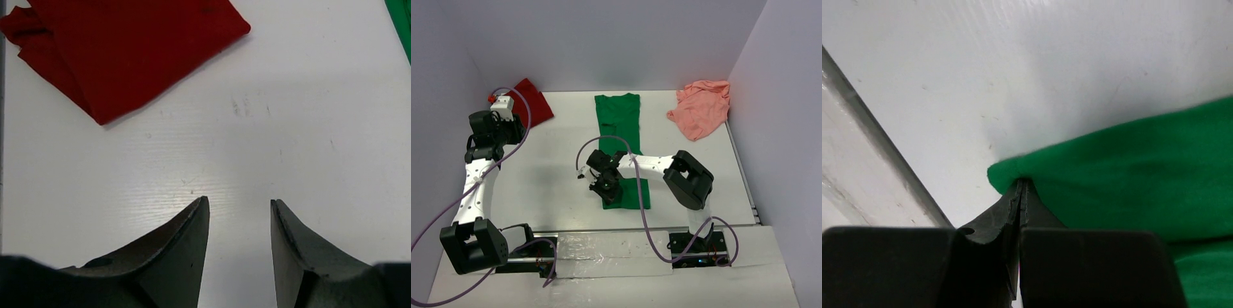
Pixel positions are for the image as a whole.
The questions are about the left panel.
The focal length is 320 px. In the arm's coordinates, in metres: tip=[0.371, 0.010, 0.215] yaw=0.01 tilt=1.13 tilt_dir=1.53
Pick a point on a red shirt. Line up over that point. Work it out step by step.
Red shirt: at (125, 29)
Going straight down, the gripper lands at: (229, 227)
Offset right in the picture: about -0.123 m
Offset up in the picture: about 0.214 m
Picture right, in the arm's axes = (cos(yaw), sin(yaw)) = (cos(0.01), sin(0.01)) = (1.000, 0.010)
Picture up, in the arm's axes = (-sin(yaw), cos(yaw)) = (-0.010, 1.000)
Move = offset right * picture right + offset up * picture up = -0.123 * (1.000, 0.010) + 0.214 * (-0.010, 1.000) = (-0.125, 0.213) m
Goal = tip + move = (0.371, 0.010) + (-0.125, 0.213) = (0.246, 0.223) m
Distance to move = sqrt((-0.125)^2 + 0.213^2) = 0.247 m
Lined up before the move (within 0.02 m)? 0.247 >= 0.02, so no
